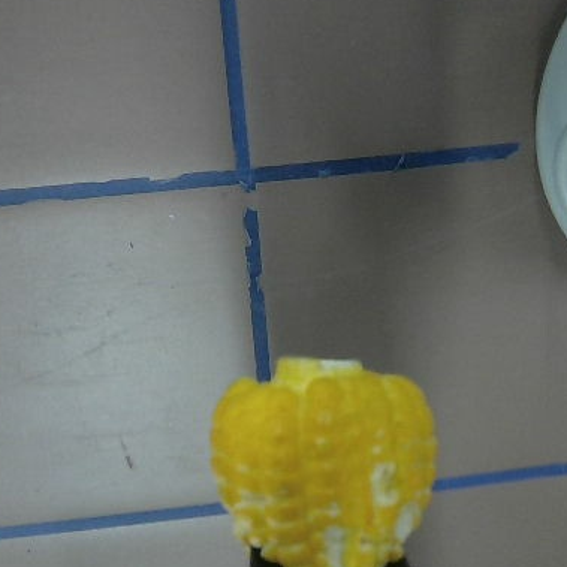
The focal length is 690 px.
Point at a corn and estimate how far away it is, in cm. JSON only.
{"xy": [322, 451], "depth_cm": 13.7}
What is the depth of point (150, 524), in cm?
49.9
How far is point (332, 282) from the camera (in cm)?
46.6
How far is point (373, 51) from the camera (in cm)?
43.4
